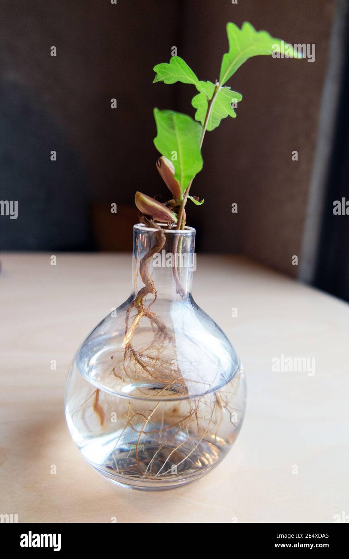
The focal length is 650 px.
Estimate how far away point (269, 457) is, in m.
0.36
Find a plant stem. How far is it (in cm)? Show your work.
Pixel: (205, 127)
Edge pixels: (178, 228), (217, 81)
Apparent size = √((217 − 178)² + (228 − 81)²) = 152 px
Real size ≈ 7.1 cm
Depth = focal length × real size ÷ apparent size = 650 × 7.1 ÷ 152 = 30.4 cm
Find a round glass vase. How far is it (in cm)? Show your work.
Pixel: (157, 376)
Edge pixels: (148, 488), (166, 229)
Apparent size = √((166 − 148)² + (488 − 229)²) = 260 px
Real size ≈ 12.9 cm
Depth = focal length × real size ÷ apparent size = 650 × 12.9 ÷ 260 = 32.2 cm
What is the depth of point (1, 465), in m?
0.34
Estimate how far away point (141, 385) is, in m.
0.32
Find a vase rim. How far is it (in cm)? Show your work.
Pixel: (165, 230)
Edge pixels: (133, 226), (195, 231)
Apparent size = √((195 − 133)² + (231 − 226)²) = 62 px
Real size ≈ 2.9 cm
Depth = focal length × real size ÷ apparent size = 650 × 2.9 ÷ 62 = 30.4 cm
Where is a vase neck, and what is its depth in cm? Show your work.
Pixel: (163, 262)
Edge pixels: (160, 229), (167, 298)
Apparent size = √((167 − 160)² + (298 − 229)²) = 69 px
Real size ≈ 3.3 cm
Depth = focal length × real size ÷ apparent size = 650 × 3.3 ÷ 69 = 31.1 cm
